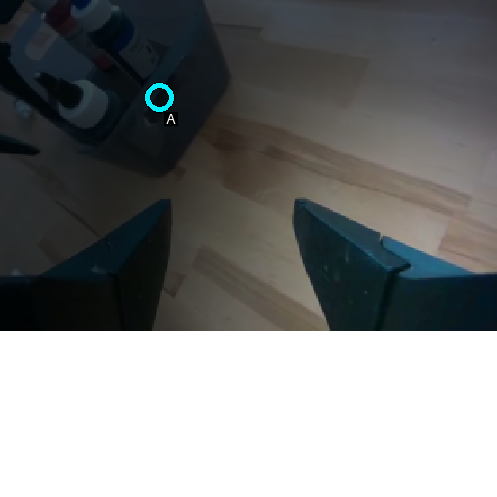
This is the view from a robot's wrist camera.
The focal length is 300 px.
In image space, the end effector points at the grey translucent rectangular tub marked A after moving up.
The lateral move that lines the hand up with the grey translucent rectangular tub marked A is 4.4 centimeters left.
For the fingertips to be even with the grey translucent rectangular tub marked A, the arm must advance 9.6 centimeters.
